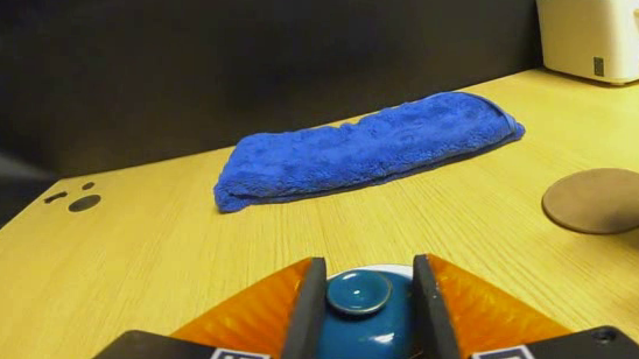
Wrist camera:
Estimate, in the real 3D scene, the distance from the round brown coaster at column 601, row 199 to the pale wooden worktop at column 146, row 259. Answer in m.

0.372 meters

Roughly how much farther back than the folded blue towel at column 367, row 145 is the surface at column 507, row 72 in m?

0.147 meters

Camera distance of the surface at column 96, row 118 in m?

0.477 meters

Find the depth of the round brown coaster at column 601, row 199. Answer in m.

0.221 meters

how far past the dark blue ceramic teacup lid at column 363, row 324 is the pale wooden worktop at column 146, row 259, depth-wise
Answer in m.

0.176 meters

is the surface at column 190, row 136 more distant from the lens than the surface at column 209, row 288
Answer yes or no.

yes

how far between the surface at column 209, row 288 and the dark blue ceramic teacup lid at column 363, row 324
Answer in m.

0.164 meters

